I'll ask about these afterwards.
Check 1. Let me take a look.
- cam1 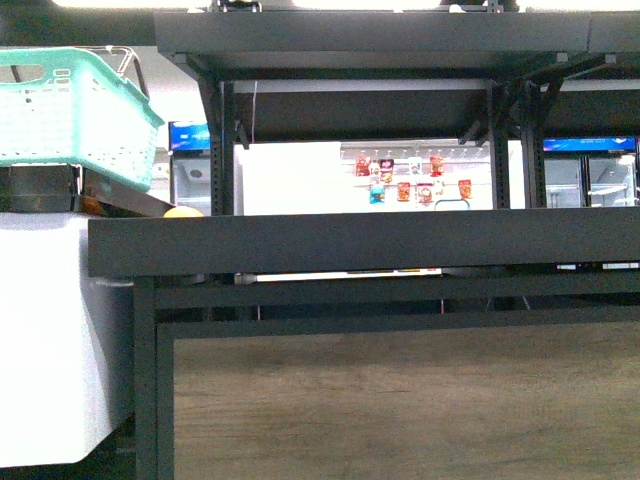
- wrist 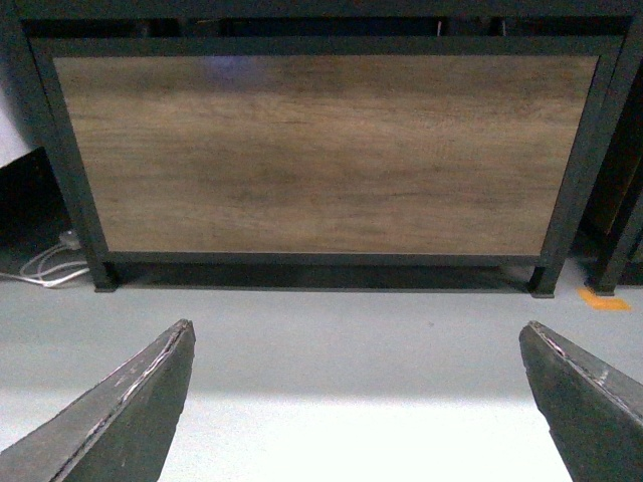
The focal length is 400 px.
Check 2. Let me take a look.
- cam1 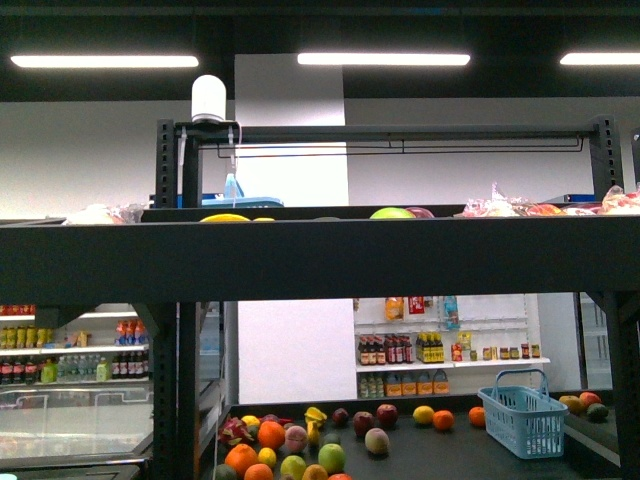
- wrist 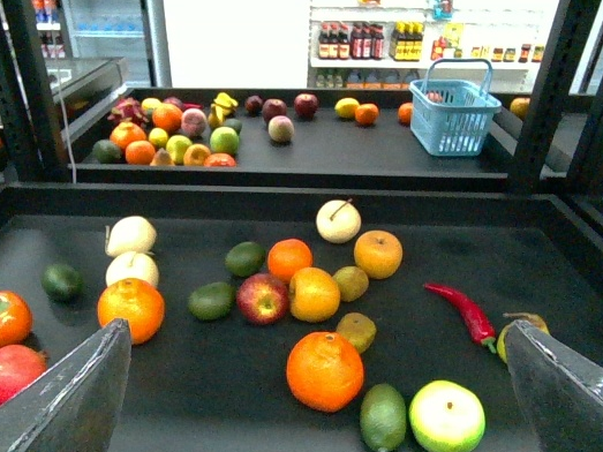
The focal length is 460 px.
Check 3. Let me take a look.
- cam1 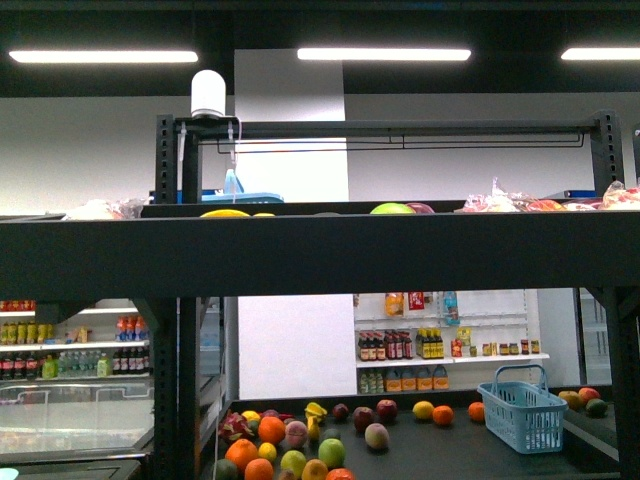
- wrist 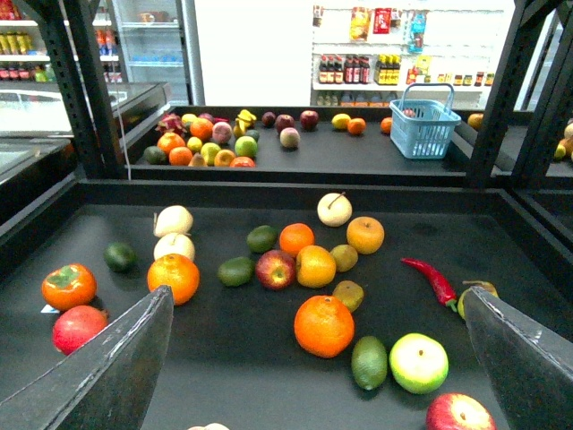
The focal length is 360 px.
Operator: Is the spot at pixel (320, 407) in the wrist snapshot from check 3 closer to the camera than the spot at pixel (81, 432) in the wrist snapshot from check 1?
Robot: No
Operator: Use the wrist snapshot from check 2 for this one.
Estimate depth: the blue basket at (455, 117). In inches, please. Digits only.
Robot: 52.5
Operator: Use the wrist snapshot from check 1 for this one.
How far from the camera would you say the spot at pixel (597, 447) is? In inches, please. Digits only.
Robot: 3.0
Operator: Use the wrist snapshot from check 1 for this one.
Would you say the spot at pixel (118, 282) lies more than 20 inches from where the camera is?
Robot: Yes
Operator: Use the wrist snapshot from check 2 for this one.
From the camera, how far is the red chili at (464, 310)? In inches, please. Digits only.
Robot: 29.4
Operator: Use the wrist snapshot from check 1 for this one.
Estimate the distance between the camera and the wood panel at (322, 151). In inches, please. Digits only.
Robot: 29.9
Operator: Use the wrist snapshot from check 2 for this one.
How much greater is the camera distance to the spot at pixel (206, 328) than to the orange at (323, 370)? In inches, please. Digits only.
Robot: 5.7
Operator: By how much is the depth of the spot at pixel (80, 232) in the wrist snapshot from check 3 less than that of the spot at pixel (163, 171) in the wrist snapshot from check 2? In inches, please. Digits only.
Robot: 6.0
